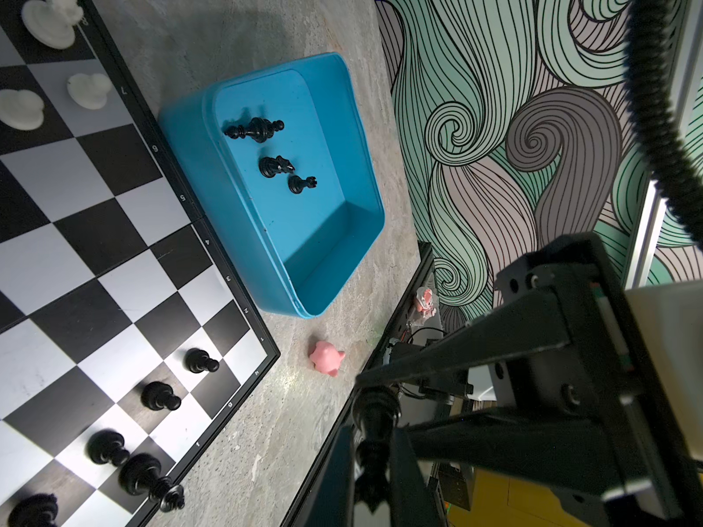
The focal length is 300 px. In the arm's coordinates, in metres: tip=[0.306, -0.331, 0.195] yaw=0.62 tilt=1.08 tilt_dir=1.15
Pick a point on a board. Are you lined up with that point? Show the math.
Board: pixel (97, 282)
Spot straight below the gripper: (127, 361)
Error right in the picture ~ -0.015 m
Error up in the picture ~ 0.045 m
Picture right, in the arm's axes = (cos(yaw), sin(yaw)) = (cos(0.62), sin(0.62)) = (0.814, 0.581)
Picture up, in the arm's axes = (-sin(yaw), cos(yaw)) = (-0.581, 0.814)
Move = error right * picture right + error up * picture up = -0.015 * (0.814, 0.581) + 0.045 * (-0.581, 0.814) = (-0.038, 0.028) m
Target = tip + move = (0.306, -0.331) + (-0.038, 0.028) = (0.268, -0.303) m
Length of the move = sqrt((-0.038)**2 + 0.028**2) = 0.047 m
Lined up (within 0.02 m)? 0.047 >= 0.02, so no
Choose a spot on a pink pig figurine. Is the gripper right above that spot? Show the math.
Pink pig figurine: pixel (325, 355)
Spot straight below the gripper: (127, 361)
Error right in the picture ~ 0.191 m
Error up in the picture ~ -0.042 m (measured in the arm's xy plane; from this camera angle, the point appears above the landing spot)
Picture right, in the arm's axes = (cos(yaw), sin(yaw)) = (cos(0.62), sin(0.62)) = (0.814, 0.581)
Picture up, in the arm's axes = (-sin(yaw), cos(yaw)) = (-0.581, 0.814)
Move = error right * picture right + error up * picture up = 0.191 * (0.814, 0.581) + (-0.042) * (-0.581, 0.814) = (0.180, 0.077) m
Target = tip + move = (0.306, -0.331) + (0.180, 0.077) = (0.486, -0.254) m
Length of the move = sqrt(0.180**2 + 0.077**2) = 0.196 m
Lined up (within 0.02 m)? 0.196 >= 0.02, so no
